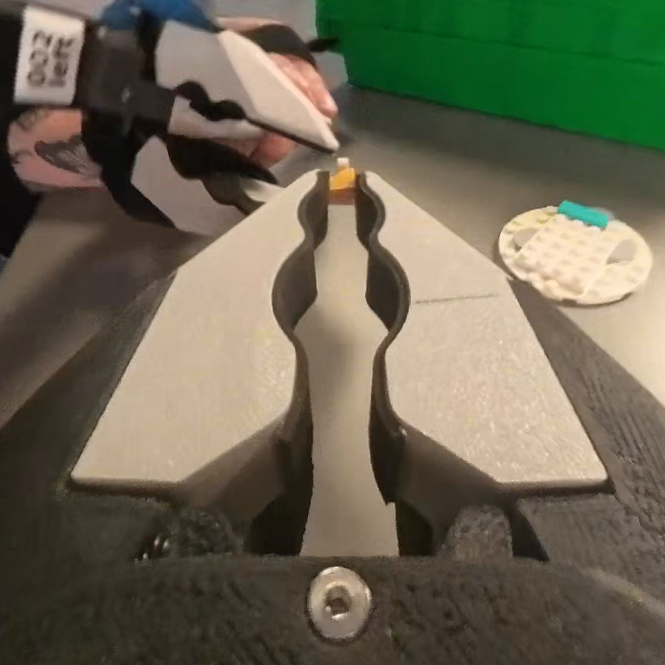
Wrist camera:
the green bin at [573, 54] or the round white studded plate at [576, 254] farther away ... green bin
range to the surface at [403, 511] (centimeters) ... 18
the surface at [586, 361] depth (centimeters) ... 8
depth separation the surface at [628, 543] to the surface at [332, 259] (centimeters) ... 20
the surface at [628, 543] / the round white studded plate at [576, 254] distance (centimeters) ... 20
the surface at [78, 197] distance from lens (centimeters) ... 33
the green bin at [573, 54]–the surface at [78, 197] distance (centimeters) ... 31
